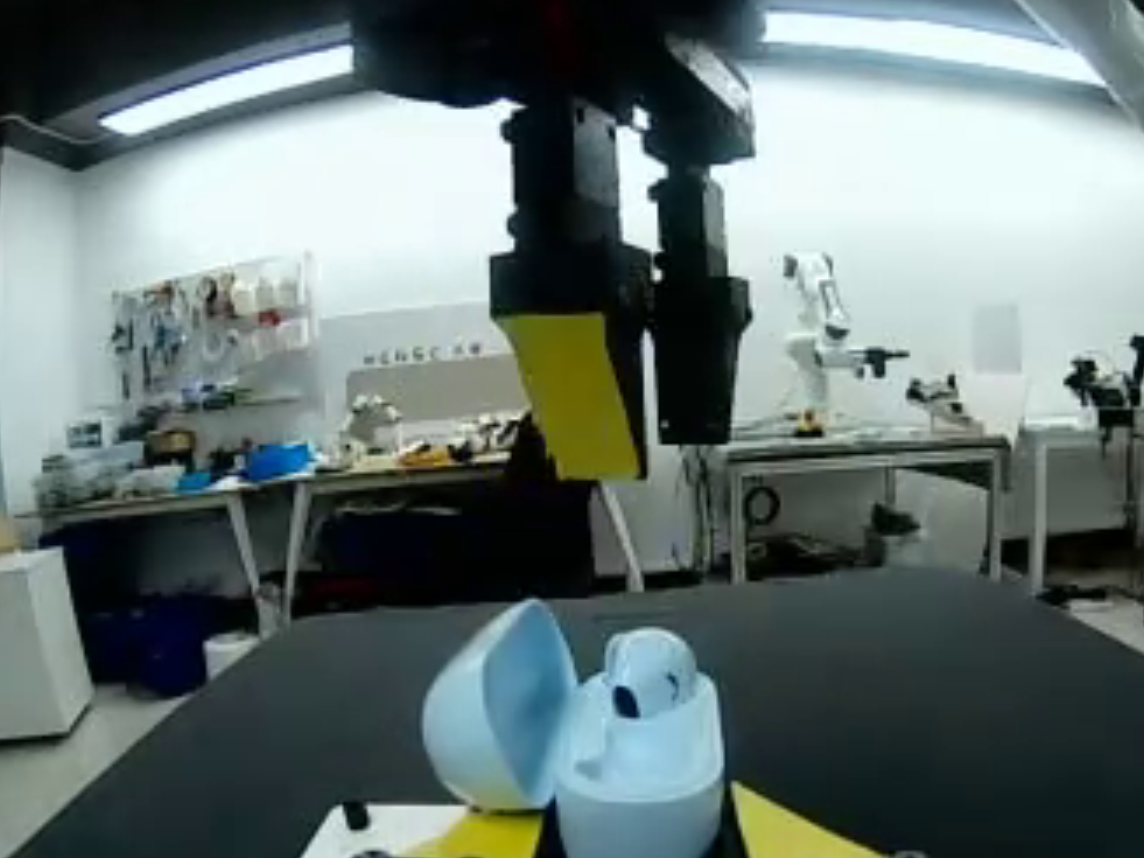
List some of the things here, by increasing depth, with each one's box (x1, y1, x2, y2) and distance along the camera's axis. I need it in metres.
white workbench: [721, 431, 1011, 585], 2.237 m
white workbench: [42, 452, 644, 623], 2.483 m
white pegboard: [108, 256, 315, 410], 2.895 m

